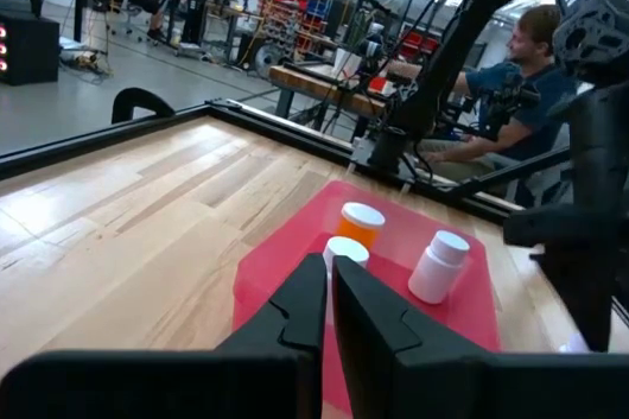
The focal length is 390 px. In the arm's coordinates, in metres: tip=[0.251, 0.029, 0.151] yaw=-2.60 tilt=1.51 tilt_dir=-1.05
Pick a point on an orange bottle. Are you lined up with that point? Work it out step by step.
Orange bottle: at (362, 220)
Spot straight below the gripper: below the image
Gap right in the image: about 0.080 m
Gap up in the image: about 0.255 m
Image right, in the arm's axes = (cos(yaw), sin(yaw)) = (cos(-2.60), sin(-2.60)) = (-0.857, -0.516)
Image up, in the arm's axes = (-sin(yaw), cos(yaw)) = (0.516, -0.857)
Move = gap right * image right + gap up * image up = 0.080 * (-0.857, -0.516) + 0.255 * (0.516, -0.857) = (0.063, -0.260) m
Target = tip + move = (0.251, 0.029) + (0.063, -0.260) = (0.314, -0.231) m
Distance to move = sqrt(0.063^2 + (-0.260)^2) = 0.268 m
Lined up (within 0.02 m)? 0.268 >= 0.02, so no
